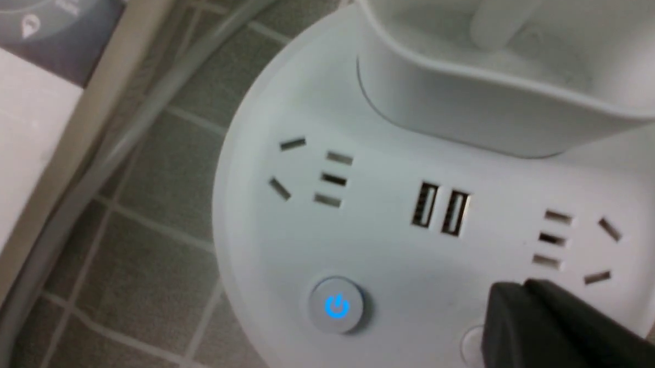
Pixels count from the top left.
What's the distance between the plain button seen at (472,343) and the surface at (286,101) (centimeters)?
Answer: 8.7
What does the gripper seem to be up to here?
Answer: It seems to be reaching toward a round button, perhaps to press it.
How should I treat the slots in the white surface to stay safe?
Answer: Keep metal and liquids away.
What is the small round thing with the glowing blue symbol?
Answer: It is a button with a lit power symbol.
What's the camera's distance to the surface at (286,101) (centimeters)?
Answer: 14.9
